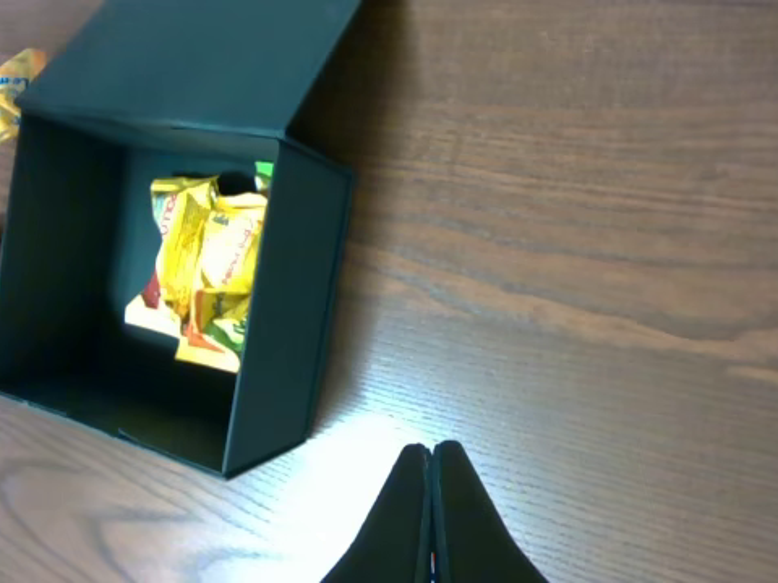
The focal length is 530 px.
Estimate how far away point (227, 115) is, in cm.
28.0
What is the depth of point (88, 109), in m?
0.311
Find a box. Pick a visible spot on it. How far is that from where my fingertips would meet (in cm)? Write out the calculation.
Where the fingertips would meet: at (423, 481), depth ≈ 9.5 cm
Box: at (167, 96), depth ≈ 30.0 cm
Ahead = object depth - fingertip depth = 30.0 - 9.5 = 20.5 cm
Right of the fingertips ≈ -14.7 cm
Down from the fingertips ≈ -14.6 cm
Straight-line distance = √(ahead² + right² + down²) = √(20.5² + (-14.7)² + (-14.6)²) = 29.1 cm
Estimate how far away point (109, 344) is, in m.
0.399
